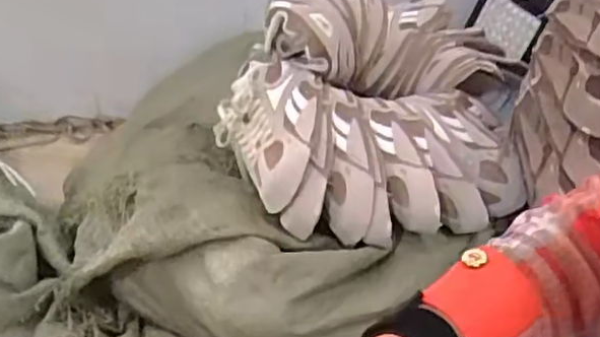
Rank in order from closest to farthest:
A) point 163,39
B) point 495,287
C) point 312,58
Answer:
point 495,287 < point 312,58 < point 163,39

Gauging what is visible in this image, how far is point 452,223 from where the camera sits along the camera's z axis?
875 mm

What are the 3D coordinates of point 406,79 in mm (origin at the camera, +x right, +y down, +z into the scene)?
(160, -132, 998)

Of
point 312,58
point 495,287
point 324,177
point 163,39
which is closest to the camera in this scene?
point 495,287

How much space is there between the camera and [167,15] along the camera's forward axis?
5.109 ft

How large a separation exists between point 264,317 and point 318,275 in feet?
0.26

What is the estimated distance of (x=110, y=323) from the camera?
911 mm

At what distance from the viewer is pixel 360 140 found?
86.4 cm

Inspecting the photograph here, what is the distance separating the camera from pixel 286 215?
0.82m

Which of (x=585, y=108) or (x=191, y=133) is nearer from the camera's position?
(x=585, y=108)

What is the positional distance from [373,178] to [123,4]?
0.90m

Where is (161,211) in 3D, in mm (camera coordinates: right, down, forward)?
(-171, 55, 862)

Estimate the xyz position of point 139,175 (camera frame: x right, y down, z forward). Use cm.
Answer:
(-22.6, 1.0, 98.2)

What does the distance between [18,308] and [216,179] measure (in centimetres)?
29.1

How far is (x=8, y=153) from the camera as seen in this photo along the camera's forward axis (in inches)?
51.29

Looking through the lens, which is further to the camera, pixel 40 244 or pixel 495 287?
pixel 40 244

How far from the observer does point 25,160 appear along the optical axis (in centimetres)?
128.6

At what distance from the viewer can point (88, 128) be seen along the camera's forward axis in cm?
139.2

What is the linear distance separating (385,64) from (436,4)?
17.5 cm

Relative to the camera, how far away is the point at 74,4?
1.49 metres

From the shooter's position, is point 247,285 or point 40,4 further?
point 40,4

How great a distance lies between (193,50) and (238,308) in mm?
1084

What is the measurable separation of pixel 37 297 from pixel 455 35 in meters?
0.71
